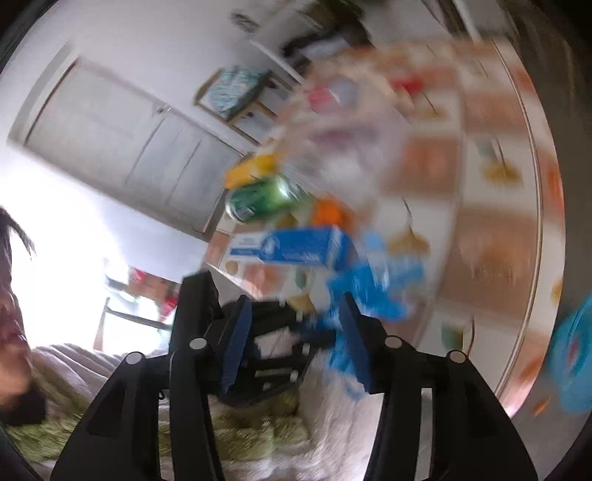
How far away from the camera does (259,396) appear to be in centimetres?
14.7

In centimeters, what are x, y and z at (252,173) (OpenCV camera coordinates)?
(-5.2, -9.2, 28.0)

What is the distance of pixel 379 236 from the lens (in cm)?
21.9

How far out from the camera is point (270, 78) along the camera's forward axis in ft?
3.96

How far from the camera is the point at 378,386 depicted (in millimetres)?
64

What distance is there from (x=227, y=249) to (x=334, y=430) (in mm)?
349

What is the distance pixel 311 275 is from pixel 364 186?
4.79 inches

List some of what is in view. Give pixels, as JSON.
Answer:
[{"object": "crumpled blue plastic wrapper", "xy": [374, 285]}]

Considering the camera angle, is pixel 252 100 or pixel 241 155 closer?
pixel 252 100

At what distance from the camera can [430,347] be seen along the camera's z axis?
0.14m

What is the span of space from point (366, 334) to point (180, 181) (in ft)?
6.34

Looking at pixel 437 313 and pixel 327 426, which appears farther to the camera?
pixel 327 426

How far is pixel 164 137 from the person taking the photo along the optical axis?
1479 mm

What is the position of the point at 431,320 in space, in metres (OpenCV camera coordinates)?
(0.111, 0.060, 0.153)

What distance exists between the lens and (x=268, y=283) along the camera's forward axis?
307mm

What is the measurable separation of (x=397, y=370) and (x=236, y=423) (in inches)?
6.37

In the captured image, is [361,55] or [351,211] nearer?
[351,211]

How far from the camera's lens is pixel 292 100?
518 millimetres
